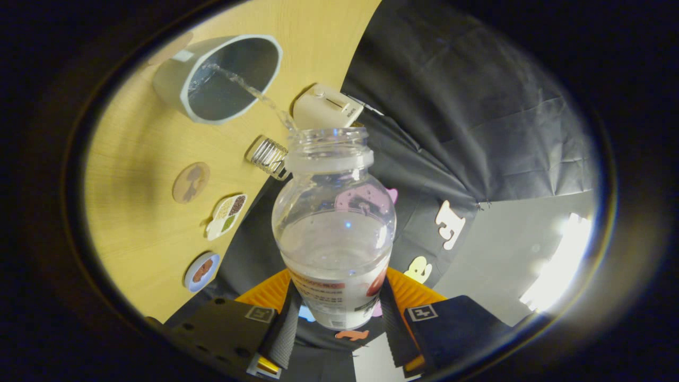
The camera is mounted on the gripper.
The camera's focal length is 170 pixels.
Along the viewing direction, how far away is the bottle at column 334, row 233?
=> Roughly 76 mm.
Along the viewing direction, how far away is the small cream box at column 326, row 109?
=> Roughly 362 mm.
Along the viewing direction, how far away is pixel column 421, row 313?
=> Roughly 60 mm.
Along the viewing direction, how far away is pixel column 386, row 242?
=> Roughly 84 mm.
